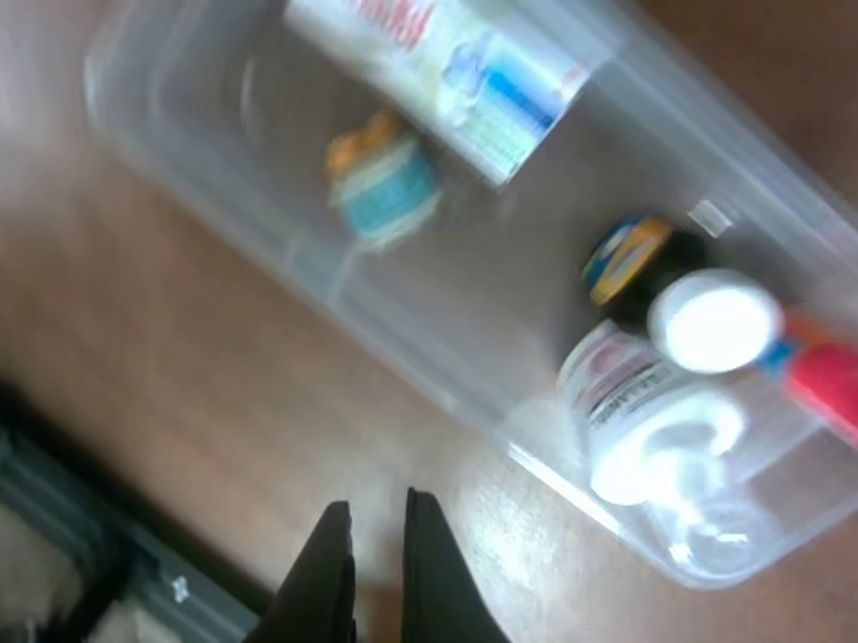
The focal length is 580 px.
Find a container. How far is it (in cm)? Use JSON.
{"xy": [224, 104], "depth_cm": 29.8}
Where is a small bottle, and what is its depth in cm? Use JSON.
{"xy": [692, 304], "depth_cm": 18.9}
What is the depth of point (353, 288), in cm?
32.0
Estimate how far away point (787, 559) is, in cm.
33.7
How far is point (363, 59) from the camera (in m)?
0.254
